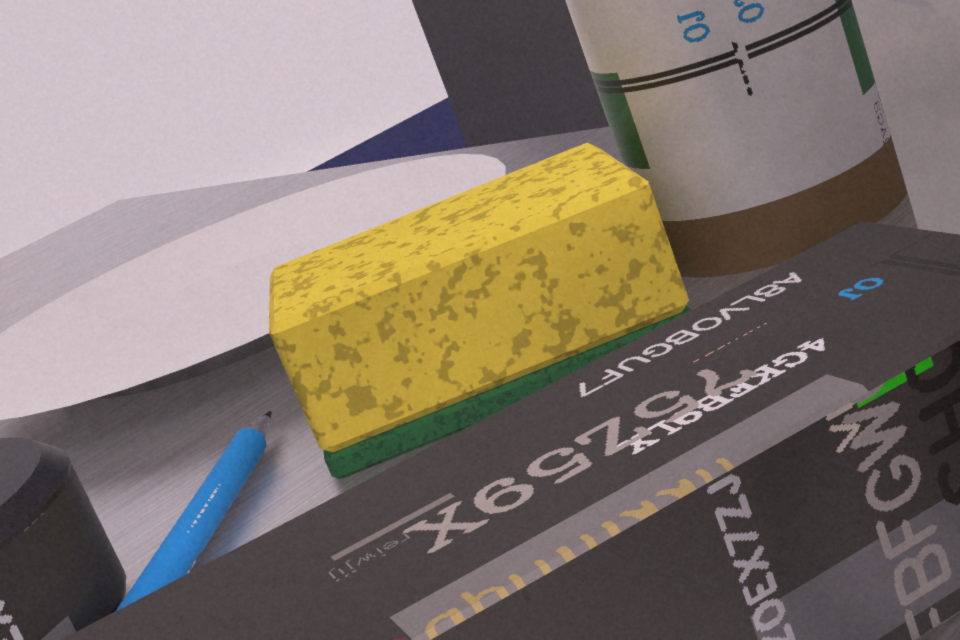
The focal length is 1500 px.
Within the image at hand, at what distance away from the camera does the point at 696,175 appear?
1.138ft

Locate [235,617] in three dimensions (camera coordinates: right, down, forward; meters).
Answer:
(-0.031, 0.037, 0.188)

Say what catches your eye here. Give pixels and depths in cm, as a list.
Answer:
- sponge [471, 304]: 31.5 cm

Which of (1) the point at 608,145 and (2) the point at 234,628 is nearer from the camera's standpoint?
(2) the point at 234,628

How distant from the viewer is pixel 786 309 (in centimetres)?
21.8

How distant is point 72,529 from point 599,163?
0.14 metres

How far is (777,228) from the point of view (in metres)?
0.35

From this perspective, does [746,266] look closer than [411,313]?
No

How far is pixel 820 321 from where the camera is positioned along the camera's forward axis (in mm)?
209

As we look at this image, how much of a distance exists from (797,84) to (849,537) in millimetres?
172

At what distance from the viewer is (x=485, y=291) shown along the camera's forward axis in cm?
31.5

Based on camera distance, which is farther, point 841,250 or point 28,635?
point 28,635

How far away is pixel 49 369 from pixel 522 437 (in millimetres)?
318

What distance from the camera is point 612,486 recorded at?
18.4cm

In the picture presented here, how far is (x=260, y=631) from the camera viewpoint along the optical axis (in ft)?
0.60

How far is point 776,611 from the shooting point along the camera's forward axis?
0.18 meters

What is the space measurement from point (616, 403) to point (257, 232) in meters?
0.37

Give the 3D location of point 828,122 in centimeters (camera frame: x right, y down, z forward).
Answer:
(7.9, -4.5, 34.1)
